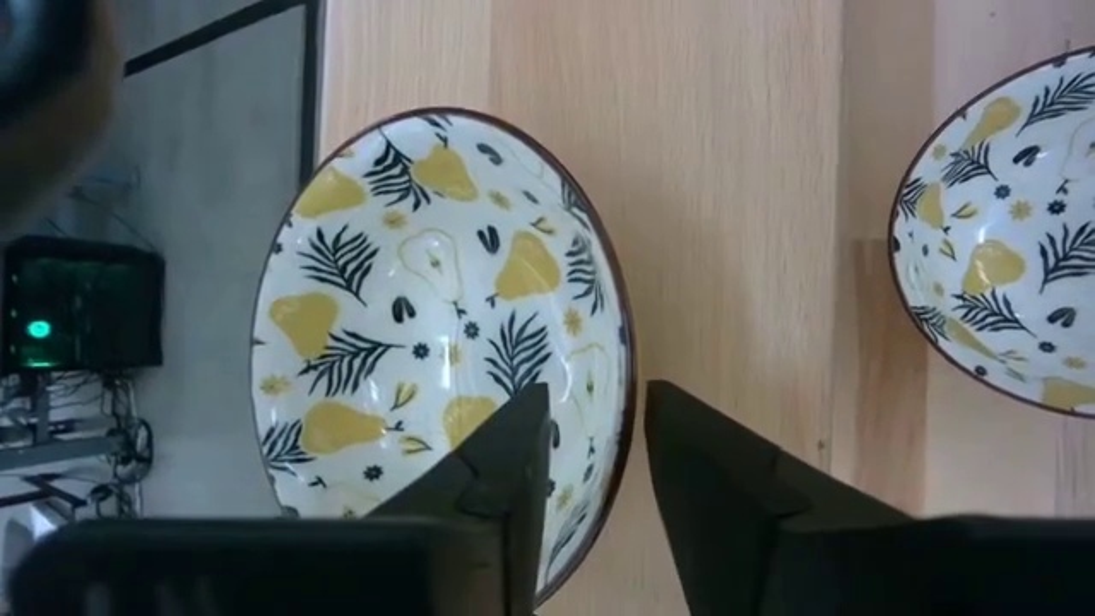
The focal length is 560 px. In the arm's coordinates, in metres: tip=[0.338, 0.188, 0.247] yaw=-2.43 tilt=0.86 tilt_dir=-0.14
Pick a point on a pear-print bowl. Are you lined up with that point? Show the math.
Pear-print bowl: at (994, 204)
Where the gripper would land if it went straight down: (828, 436)
Offset right in the image ≈ 0.078 m
Offset up in the image ≈ 0.090 m
Image right, in the arm's axes = (cos(yaw), sin(yaw)) = (cos(-2.43), sin(-2.43)) = (-0.757, -0.653)
Image up, in the arm's axes = (-sin(yaw), cos(yaw)) = (0.653, -0.757)
Move = offset right × image right + offset up × image up = 0.078 × (-0.757, -0.653) + 0.090 × (0.653, -0.757) = (0.000, -0.119) m
New position = tip + move = (0.338, 0.188) + (0.000, -0.119) = (0.338, 0.069) m
Length of the move = √(0.000² + (-0.119)²) = 0.119 m
Lined up (within 0.02 m)? 0.119 ≥ 0.02, so no
